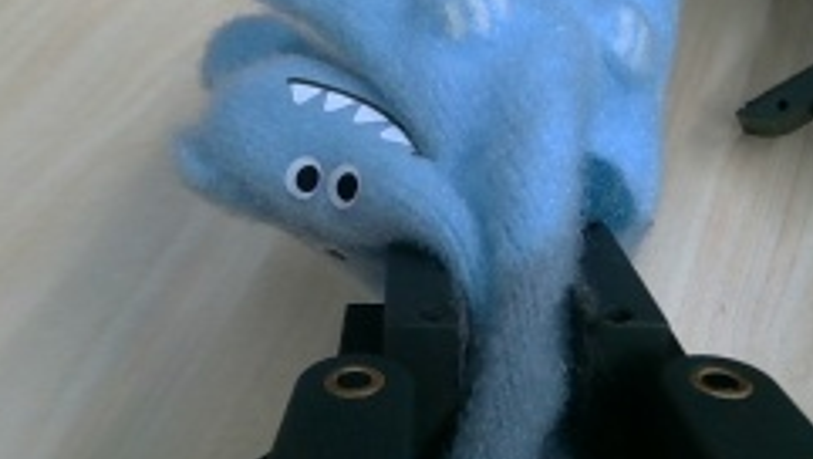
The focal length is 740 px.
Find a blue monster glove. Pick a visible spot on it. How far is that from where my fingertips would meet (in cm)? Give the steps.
Where the fingertips would meet: at (491, 268), depth ≈ 11.4 cm
Blue monster glove: at (430, 116), depth ≈ 9.5 cm
Ahead = object depth − fingertip depth = 9.5 − 11.4 = -1.9 cm
Right of the fingertips ≈ -0.9 cm
Down from the fingertips ≈ -2.1 cm
Distance = √(ahead² + right² + down²) = √((-1.9)² + (-0.9)² + (-2.1)²) = 3.0 cm
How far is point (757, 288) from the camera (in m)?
0.203
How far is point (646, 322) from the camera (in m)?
0.082
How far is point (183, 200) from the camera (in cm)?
18.3
